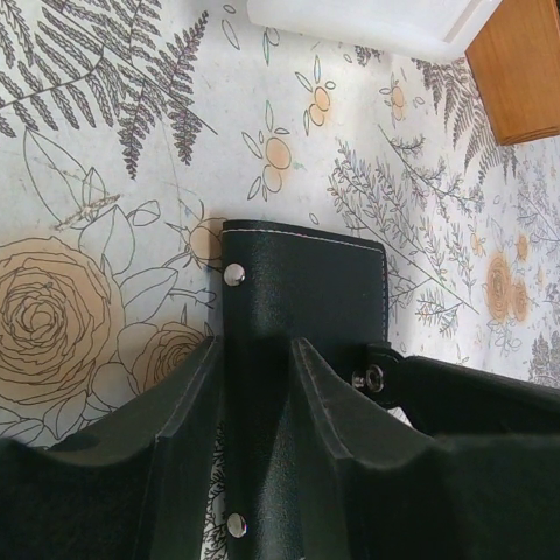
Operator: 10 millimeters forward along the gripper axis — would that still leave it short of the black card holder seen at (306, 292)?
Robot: yep
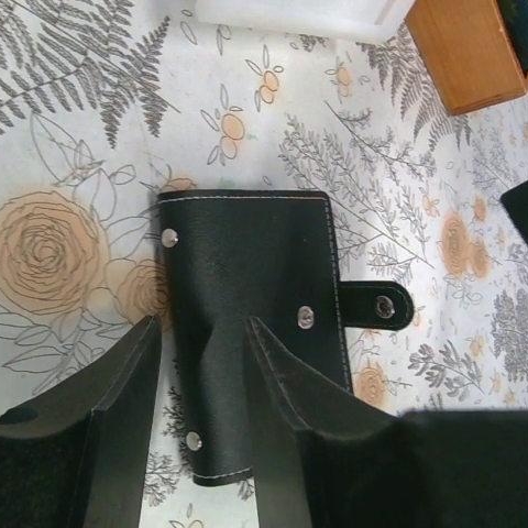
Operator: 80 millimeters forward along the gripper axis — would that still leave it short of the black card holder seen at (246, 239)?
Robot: nope
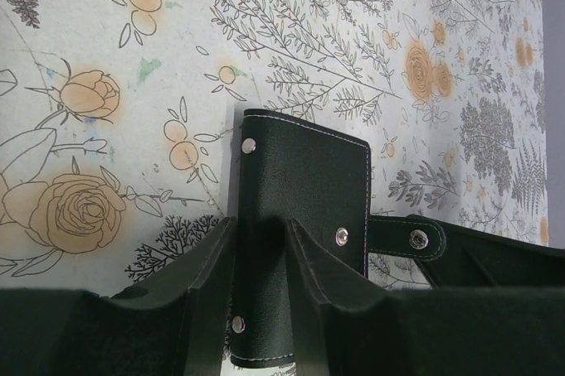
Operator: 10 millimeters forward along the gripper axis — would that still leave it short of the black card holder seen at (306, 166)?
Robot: yep
